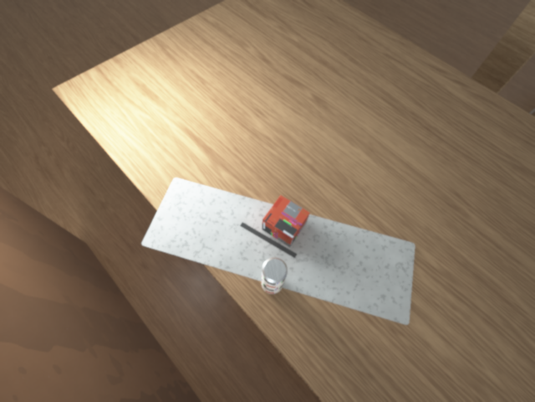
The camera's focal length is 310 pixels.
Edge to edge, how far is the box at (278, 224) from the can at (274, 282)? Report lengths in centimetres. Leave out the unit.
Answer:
7.5
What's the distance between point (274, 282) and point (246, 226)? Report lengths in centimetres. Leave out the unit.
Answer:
22.4
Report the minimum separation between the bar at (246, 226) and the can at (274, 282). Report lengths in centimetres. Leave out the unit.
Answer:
5.7
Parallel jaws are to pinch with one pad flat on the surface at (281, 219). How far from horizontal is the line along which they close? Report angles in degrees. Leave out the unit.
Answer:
90
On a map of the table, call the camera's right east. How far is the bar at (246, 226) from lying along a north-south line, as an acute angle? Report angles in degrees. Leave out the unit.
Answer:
62
